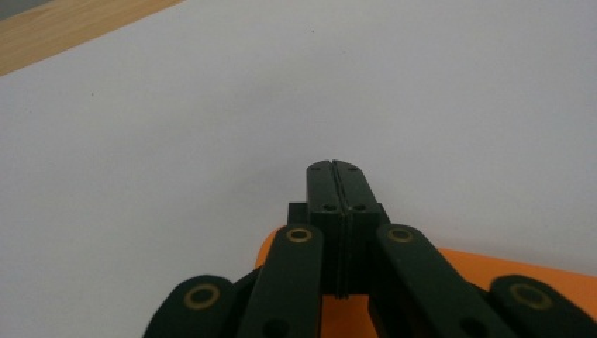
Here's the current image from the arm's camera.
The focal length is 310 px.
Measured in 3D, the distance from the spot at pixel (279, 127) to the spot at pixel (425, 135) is 6.5cm.
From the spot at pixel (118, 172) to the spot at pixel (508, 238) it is 16.4cm.
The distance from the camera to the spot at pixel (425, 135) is 13.2cm.
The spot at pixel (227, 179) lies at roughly 13.3cm from the camera.
